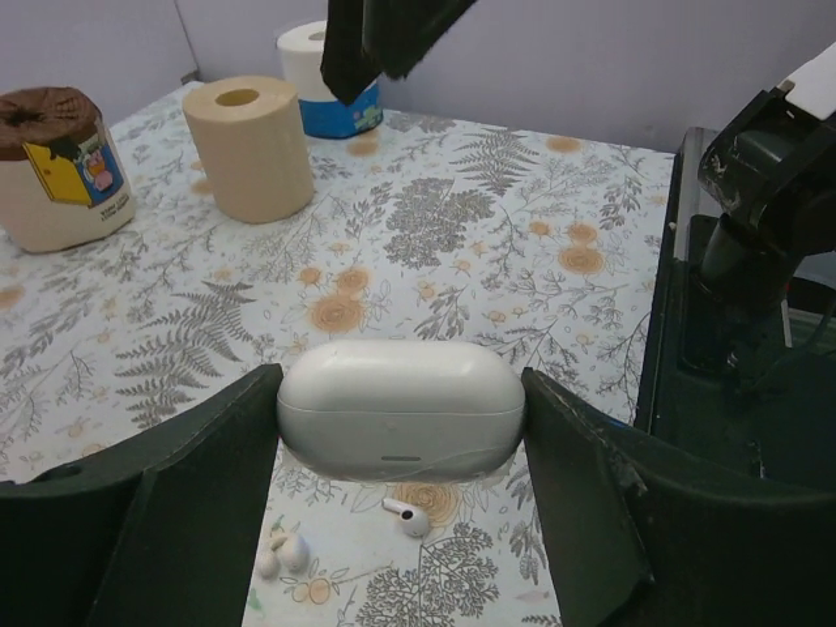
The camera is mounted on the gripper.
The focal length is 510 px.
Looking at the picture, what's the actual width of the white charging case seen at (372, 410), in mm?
37 mm

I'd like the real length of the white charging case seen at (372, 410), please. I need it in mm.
62 mm

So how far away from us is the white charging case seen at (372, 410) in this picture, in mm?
127 mm

